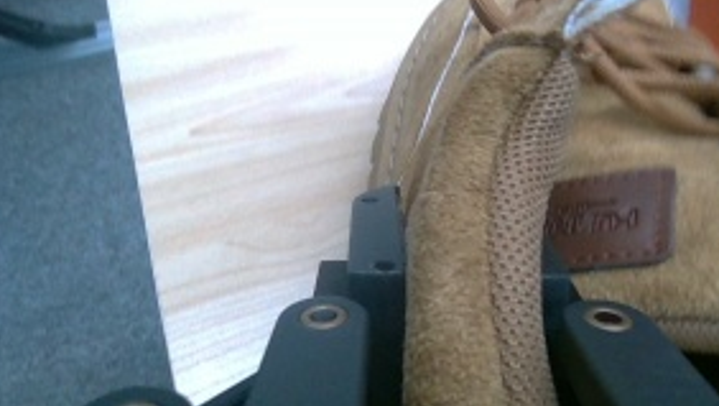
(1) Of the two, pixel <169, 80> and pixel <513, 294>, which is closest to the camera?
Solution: pixel <513, 294>
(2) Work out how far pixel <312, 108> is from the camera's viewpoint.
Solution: 270 millimetres
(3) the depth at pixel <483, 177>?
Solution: 83 millimetres
